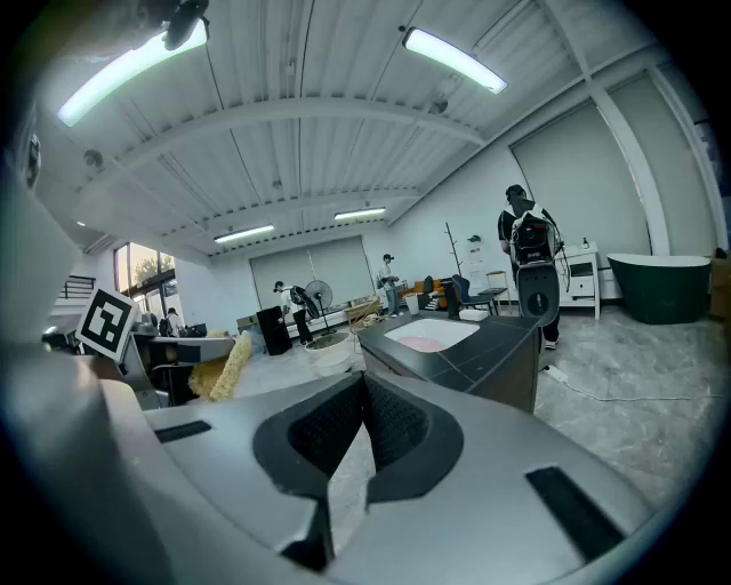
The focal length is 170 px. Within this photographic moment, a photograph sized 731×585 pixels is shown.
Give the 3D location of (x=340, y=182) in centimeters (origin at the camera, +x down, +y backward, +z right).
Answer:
(-193.6, -282.1, -43.6)

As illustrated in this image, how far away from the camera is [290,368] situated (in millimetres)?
2702

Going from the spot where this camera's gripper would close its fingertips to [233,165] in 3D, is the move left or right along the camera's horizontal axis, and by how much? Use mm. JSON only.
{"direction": "left", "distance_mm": 1674}

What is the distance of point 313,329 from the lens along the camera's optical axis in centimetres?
452.4

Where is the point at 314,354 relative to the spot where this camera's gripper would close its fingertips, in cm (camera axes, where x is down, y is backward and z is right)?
(76.6, -191.8, -62.0)

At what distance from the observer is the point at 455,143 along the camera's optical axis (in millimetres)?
2194

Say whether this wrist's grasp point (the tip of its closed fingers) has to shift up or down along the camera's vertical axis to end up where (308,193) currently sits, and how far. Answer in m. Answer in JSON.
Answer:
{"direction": "up", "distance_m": 1.828}

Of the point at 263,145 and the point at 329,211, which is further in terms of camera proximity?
the point at 329,211

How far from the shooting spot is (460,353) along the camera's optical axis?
48.1 centimetres

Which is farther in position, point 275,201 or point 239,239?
point 239,239

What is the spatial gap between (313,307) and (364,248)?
105.99 inches

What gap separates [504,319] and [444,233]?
139.69 inches

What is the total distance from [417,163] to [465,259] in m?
2.069

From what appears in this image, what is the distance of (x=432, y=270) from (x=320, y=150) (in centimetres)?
360.4

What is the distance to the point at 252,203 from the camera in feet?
8.505

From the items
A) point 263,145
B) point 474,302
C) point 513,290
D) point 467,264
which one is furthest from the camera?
point 467,264

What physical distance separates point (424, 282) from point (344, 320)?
244.6 cm

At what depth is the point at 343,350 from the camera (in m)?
2.075

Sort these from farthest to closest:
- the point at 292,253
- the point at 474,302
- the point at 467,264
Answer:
the point at 292,253
the point at 467,264
the point at 474,302

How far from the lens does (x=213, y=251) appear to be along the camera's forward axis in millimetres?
3686

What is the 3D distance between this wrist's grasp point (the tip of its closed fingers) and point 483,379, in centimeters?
39.9

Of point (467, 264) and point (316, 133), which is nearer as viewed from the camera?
point (316, 133)

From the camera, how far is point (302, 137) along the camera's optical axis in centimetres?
161.4

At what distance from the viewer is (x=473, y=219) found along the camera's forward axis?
2.870m

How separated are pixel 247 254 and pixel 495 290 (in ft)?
18.895

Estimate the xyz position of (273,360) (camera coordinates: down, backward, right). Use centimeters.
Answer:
(149.6, -321.4, -191.3)

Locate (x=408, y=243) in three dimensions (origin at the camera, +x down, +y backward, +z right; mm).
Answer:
(-1321, -4874, 1266)
